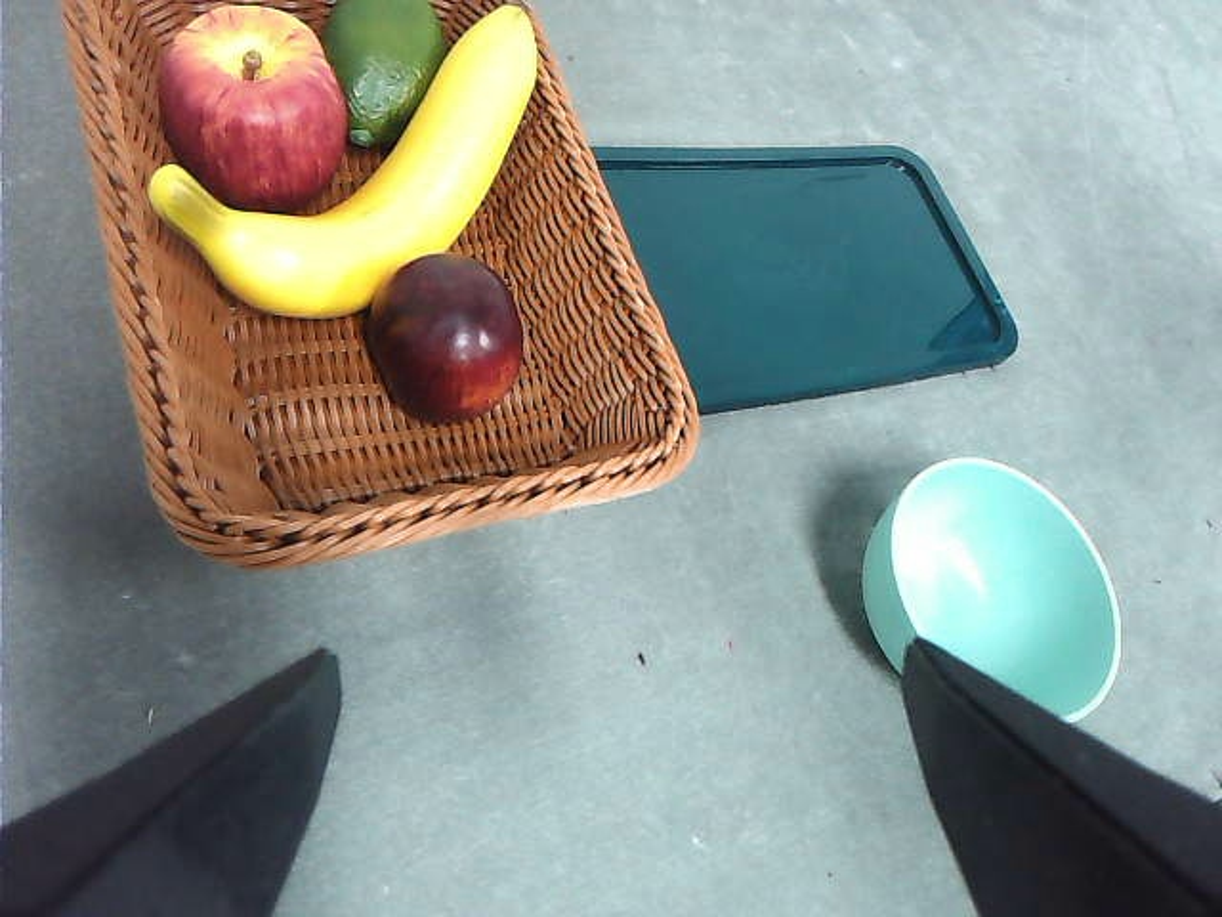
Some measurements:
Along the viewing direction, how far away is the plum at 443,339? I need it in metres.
0.319 metres.
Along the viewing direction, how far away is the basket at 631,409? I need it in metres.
0.363 metres.
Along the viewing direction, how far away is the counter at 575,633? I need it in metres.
0.359 metres.
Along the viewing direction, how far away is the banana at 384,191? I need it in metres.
0.352 metres.
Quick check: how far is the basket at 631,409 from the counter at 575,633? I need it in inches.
3.8 inches.
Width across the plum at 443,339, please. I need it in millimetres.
58 millimetres.
